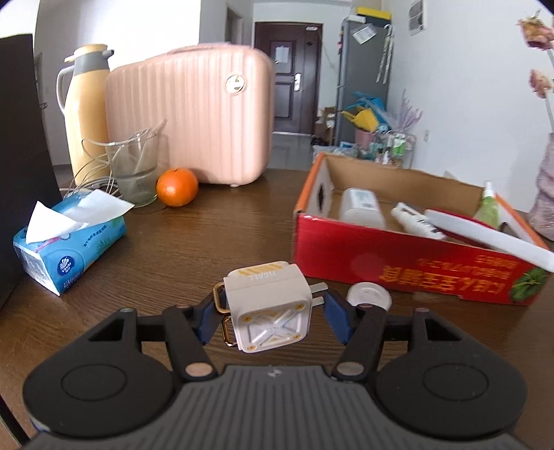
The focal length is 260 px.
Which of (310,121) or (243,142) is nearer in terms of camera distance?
(243,142)

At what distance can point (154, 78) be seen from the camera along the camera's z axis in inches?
12.84

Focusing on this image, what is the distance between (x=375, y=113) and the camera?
7.064ft

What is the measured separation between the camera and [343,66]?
2.351m

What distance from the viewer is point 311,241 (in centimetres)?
22.9

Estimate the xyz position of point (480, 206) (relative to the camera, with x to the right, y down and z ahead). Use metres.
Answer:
(0.372, -0.043, 0.362)

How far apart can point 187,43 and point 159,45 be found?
0.324 meters

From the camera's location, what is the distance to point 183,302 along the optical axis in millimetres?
220

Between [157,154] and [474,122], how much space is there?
137.9 centimetres

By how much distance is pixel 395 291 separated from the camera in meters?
0.237

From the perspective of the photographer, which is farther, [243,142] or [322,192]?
[243,142]

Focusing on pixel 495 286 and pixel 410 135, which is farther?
pixel 410 135

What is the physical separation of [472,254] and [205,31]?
9.593 feet

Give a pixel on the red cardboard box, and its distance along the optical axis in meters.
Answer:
[398,263], 0.217 meters

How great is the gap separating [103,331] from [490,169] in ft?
4.289

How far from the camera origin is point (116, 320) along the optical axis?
80mm

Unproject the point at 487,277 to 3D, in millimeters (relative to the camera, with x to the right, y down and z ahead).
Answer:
(217, 48, 196)

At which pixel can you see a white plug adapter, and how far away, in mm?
(268,309), 118 mm

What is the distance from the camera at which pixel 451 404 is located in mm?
38
